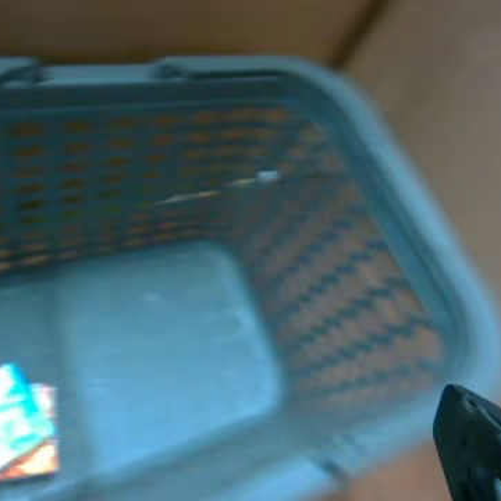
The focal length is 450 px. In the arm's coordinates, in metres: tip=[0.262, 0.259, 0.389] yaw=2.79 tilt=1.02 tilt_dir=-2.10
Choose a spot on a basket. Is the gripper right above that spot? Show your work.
Basket: at (152, 230)
Going straight down, the gripper lands at: (88, 492)
Error right in the picture ≈ 0.028 m
Error up in the picture ≈ 0.256 m
Picture right, in the arm's axes = (cos(yaw), sin(yaw)) = (cos(2.79), sin(2.79)) = (-0.939, 0.344)
Picture up, in the arm's axes = (-sin(yaw), cos(yaw)) = (-0.344, -0.939)
Move = error right × picture right + error up × picture up = 0.028 × (-0.939, 0.344) + 0.256 × (-0.344, -0.939) = (-0.114, -0.231) m
Goal = tip + move = (0.262, 0.259) + (-0.114, -0.231) = (0.148, 0.028) m
Distance to move = √((-0.114)² + (-0.231)²) = 0.258 m
Lined up (within 0.02 m)? 0.258 ≥ 0.02, so no
